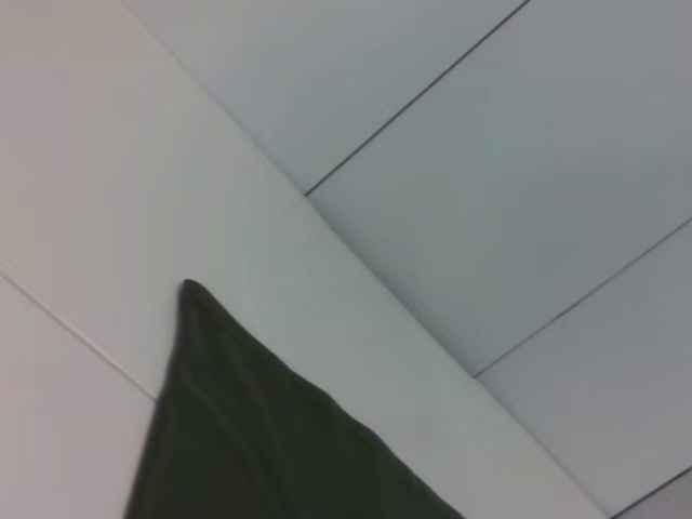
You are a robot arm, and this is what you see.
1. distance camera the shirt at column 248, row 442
About 36.7 centimetres.
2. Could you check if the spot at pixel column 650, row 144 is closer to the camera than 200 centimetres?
Yep.
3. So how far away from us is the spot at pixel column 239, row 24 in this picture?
About 83.0 centimetres.
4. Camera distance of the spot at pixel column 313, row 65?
About 84.4 centimetres.
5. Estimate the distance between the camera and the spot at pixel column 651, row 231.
About 89.8 centimetres.
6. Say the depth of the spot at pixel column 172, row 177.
About 55.3 centimetres.
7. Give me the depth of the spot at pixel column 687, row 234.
About 89.8 centimetres.
